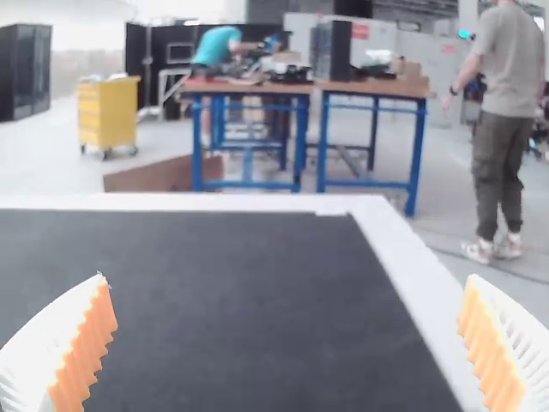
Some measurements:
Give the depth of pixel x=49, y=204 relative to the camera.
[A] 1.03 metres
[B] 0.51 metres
A
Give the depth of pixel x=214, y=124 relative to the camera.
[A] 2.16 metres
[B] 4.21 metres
B
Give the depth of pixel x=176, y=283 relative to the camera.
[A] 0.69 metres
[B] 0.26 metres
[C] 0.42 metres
A
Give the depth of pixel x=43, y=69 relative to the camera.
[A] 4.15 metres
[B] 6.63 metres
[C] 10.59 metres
B
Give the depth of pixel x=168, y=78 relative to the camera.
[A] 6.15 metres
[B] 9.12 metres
A
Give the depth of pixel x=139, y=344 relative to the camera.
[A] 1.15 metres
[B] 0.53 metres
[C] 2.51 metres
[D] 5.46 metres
B
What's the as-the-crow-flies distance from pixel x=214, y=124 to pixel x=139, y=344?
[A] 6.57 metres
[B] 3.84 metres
B
